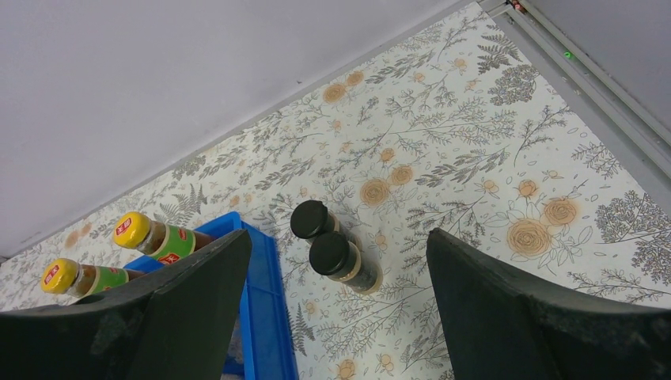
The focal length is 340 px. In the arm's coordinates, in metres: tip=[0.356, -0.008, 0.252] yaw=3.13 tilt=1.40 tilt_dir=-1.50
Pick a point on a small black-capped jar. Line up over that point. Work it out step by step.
Small black-capped jar: pixel (339, 261)
Spot straight below the gripper: (441, 319)
Offset right in the image ≈ -0.065 m
Offset up in the image ≈ 0.039 m
Image right, in the arm's axes = (cos(yaw), sin(yaw)) = (cos(3.13), sin(3.13)) = (-1.000, 0.012)
Image up, in the arm's axes = (-sin(yaw), cos(yaw)) = (-0.012, -1.000)
Move = offset right · image right + offset up · image up = -0.065 · (-1.000, 0.012) + 0.039 · (-0.012, -1.000) = (0.065, -0.040) m
Target = tip + move = (0.356, -0.008) + (0.065, -0.040) = (0.421, -0.048) m
Length of the move = √(0.065² + (-0.040)²) = 0.076 m
Lined up before moving (within 0.02 m)? 0.076 ≥ 0.02, so no
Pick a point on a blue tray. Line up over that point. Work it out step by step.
Blue tray: pixel (264, 320)
Spot straight below the gripper: (441, 319)
Offset right in the image ≈ -0.177 m
Offset up in the image ≈ 0.004 m
Image right, in the arm's axes = (cos(yaw), sin(yaw)) = (cos(3.13), sin(3.13)) = (-1.000, 0.012)
Image up, in the arm's axes = (-sin(yaw), cos(yaw)) = (-0.012, -1.000)
Move = offset right · image right + offset up · image up = -0.177 · (-1.000, 0.012) + 0.004 · (-0.012, -1.000) = (0.177, -0.006) m
Target = tip + move = (0.356, -0.008) + (0.177, -0.006) = (0.533, -0.014) m
Length of the move = √(0.177² + (-0.006)²) = 0.177 m
Lined up before moving (within 0.02 m)? 0.177 ≥ 0.02, so no
